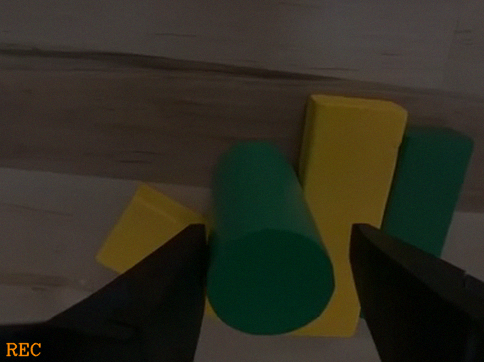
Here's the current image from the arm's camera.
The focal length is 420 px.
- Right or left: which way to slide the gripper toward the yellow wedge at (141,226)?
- Left
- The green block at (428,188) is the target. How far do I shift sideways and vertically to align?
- Right: 49 millimeters, then up: 2 millimeters
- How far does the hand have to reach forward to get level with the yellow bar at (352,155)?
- 28 millimeters
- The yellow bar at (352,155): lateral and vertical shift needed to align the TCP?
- Right: 22 millimeters, then up: 14 millimeters
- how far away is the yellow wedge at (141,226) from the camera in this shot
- 140 millimeters
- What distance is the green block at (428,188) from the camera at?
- 136 millimeters
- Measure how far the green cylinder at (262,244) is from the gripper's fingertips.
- 21 millimeters
